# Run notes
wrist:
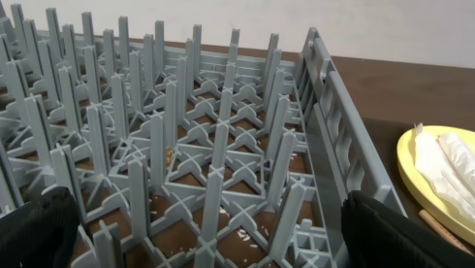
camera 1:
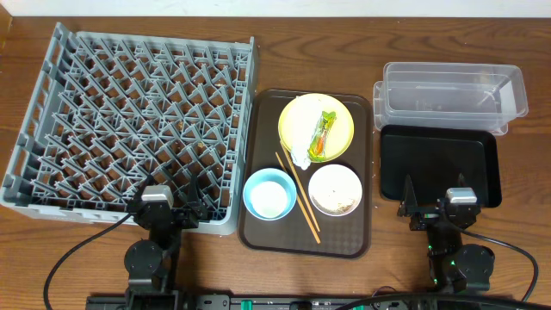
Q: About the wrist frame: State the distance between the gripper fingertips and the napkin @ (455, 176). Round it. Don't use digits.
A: Fourteen inches
